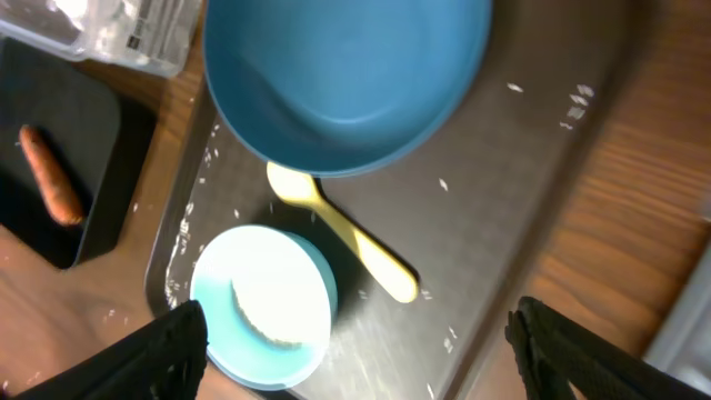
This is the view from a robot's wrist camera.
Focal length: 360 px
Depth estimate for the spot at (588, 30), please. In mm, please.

I'd say 232 mm.

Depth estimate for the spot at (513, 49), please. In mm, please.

I'd say 246 mm.

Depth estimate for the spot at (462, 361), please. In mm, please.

I'd say 267 mm.

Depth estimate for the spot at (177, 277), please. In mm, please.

I'd say 350 mm.

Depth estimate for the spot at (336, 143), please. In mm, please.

I'd say 282 mm.

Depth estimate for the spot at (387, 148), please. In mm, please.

I'd say 246 mm.

